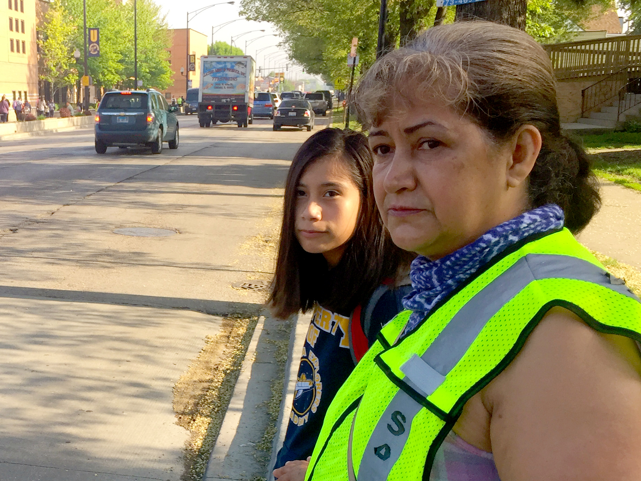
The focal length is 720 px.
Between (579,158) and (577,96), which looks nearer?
(579,158)

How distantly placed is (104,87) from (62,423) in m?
71.2

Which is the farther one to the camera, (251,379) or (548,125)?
(251,379)

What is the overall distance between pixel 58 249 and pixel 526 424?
8.07m

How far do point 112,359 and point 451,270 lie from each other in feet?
13.4

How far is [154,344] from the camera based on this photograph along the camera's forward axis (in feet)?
17.2

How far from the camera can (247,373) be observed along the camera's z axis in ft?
15.6

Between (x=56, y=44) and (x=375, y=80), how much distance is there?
2292 inches

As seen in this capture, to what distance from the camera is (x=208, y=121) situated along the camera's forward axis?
3912 centimetres

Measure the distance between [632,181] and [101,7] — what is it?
59543mm

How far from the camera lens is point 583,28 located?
49.1 meters

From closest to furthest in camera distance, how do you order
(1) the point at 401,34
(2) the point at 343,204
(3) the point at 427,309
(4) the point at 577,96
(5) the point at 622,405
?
(5) the point at 622,405 < (3) the point at 427,309 < (2) the point at 343,204 < (1) the point at 401,34 < (4) the point at 577,96

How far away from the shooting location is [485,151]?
119cm

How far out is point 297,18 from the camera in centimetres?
4090

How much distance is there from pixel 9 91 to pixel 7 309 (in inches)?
2331

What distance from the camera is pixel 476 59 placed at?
1193 millimetres

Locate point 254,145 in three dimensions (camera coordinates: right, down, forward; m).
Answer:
(-2.35, -3.40, 25.86)

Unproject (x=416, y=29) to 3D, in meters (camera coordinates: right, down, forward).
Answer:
(1.82, -4.02, 13.75)

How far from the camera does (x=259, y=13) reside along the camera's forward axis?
45.5 meters

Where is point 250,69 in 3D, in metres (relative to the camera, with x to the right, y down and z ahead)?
(-3.84, -9.42, 39.68)

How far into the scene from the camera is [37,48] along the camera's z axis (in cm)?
6373

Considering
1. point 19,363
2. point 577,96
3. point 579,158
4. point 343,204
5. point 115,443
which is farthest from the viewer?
point 577,96

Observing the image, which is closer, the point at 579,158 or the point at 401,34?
the point at 579,158
